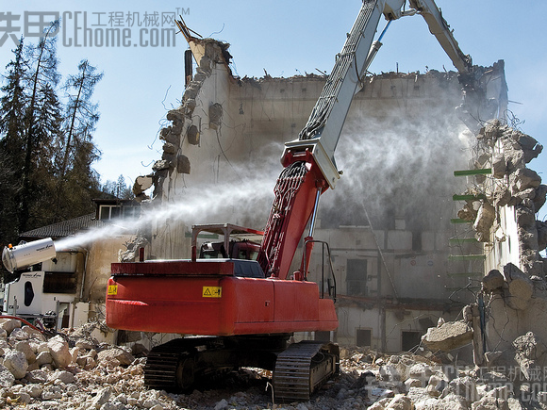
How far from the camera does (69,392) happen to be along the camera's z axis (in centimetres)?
695

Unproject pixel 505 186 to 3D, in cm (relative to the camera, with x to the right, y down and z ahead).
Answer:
(445, -36, 1037)

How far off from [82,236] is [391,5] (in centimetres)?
1116

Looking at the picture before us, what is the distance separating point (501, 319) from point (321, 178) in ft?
12.3

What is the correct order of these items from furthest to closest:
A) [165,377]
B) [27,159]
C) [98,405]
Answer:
[27,159] > [165,377] > [98,405]

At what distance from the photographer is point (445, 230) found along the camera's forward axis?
18.0 m

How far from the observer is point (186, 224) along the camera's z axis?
15146mm

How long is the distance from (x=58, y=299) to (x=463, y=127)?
13.8 m

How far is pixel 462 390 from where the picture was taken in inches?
254

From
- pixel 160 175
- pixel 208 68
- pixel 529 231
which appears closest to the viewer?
pixel 529 231

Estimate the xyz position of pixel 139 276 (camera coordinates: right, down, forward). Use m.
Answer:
(-1.69, 0.90, 6.79)

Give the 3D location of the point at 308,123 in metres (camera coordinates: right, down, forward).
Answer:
(0.65, -1.50, 9.86)

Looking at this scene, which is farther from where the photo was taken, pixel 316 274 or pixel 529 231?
pixel 316 274

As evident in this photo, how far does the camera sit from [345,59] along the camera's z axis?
10.9 metres

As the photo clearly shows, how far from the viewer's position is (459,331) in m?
9.37

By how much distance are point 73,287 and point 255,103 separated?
352 inches

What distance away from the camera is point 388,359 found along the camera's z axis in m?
12.9

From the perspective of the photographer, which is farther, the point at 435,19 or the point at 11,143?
the point at 11,143

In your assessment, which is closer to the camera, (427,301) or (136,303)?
(136,303)

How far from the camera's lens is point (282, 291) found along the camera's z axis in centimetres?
715

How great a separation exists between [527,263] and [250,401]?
5.01m

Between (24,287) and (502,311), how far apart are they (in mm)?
12963

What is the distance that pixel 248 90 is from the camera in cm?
1975
